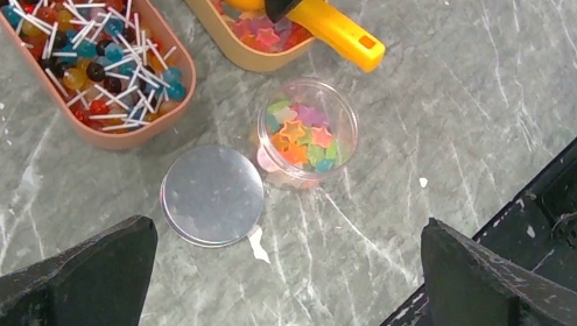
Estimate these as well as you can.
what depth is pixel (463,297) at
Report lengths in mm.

108 mm

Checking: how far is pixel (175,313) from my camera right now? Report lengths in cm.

39 cm

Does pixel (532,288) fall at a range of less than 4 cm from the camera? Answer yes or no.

no

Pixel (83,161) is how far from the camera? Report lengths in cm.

40 cm

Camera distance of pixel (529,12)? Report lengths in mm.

601 mm

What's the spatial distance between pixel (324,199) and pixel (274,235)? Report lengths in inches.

2 in

